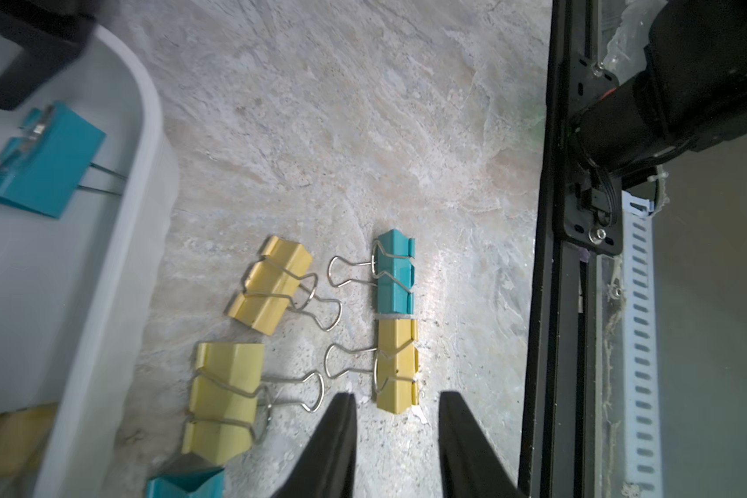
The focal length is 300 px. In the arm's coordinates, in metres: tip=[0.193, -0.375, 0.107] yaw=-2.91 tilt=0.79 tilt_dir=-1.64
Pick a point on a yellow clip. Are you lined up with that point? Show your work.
Yellow clip: pixel (396, 367)
Where the gripper would land if lowered straight down: (353, 369)
Gap right in the image ≈ 0.023 m
Gap up in the image ≈ 0.002 m
Image right, in the arm's axes = (cos(yaw), sin(yaw)) = (cos(-2.91), sin(-2.91)) = (-0.973, -0.230)
Image up, in the arm's axes = (-sin(yaw), cos(yaw)) = (0.230, -0.973)
Move = gap right × image right + gap up × image up = 0.023 × (-0.973, -0.230) + 0.002 × (0.230, -0.973) = (-0.022, -0.007) m
New position = tip + move = (0.193, -0.375) + (-0.022, -0.007) = (0.171, -0.382) m
Distance to move = √((-0.022)² + (-0.007)²) = 0.023 m
Lined up (within 0.02 m)? 0.023 ≥ 0.02, so no
